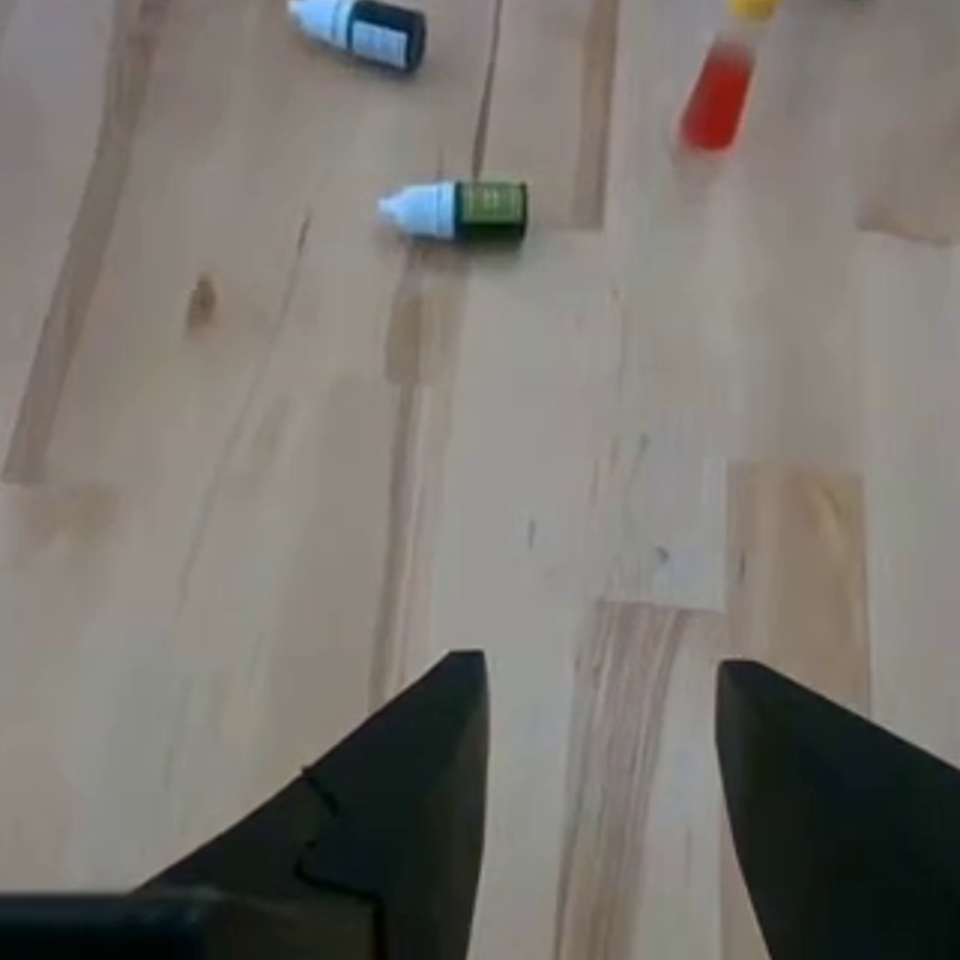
Assuming the lens faces north, is the small white-capped bottle at (366,25) east or west of the small dropper bottle at (719,100)? Answer: West
In standard image pixel coordinates, would the check x(the small white-capped bottle at (366,25)) < x(the small dropper bottle at (719,100)) pass? Answer: Yes
